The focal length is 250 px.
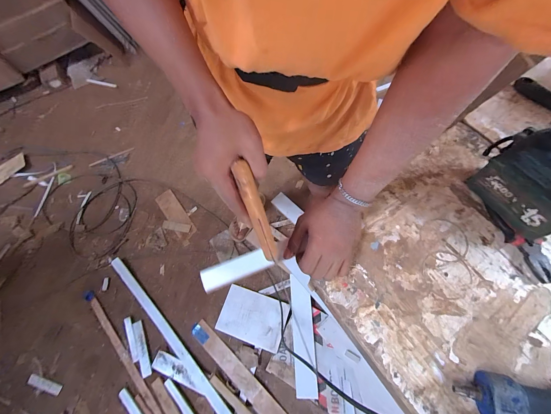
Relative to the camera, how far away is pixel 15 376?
102.9 cm

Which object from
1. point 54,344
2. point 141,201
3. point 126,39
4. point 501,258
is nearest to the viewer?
point 501,258

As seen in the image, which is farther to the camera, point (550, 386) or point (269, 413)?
point (269, 413)

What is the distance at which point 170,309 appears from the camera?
1.146 metres

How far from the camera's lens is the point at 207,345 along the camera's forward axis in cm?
107.1

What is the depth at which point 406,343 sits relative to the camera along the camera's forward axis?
358mm

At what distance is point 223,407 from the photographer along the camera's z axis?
978 millimetres

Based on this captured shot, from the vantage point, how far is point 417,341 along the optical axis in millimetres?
359

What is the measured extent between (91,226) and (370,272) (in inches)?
59.06

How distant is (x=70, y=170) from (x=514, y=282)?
6.672ft

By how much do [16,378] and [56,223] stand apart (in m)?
0.727

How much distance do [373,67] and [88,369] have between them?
1490 mm

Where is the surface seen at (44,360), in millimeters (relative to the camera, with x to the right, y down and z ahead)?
(-1005, 664, 1068)

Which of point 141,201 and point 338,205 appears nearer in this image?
point 338,205

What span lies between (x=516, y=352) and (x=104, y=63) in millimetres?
2523

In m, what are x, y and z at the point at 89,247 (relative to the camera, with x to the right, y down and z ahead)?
(-0.981, 0.212, 1.298)

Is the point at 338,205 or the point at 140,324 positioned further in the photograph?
the point at 140,324

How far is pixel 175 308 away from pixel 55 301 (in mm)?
561

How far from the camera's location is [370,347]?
364mm

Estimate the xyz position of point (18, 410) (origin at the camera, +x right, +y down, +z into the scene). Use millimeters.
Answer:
(-1019, 807, 974)

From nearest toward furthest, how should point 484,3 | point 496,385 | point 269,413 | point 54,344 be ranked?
point 484,3, point 496,385, point 269,413, point 54,344

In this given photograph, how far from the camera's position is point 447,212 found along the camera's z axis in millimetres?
437

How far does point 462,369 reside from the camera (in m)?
0.343
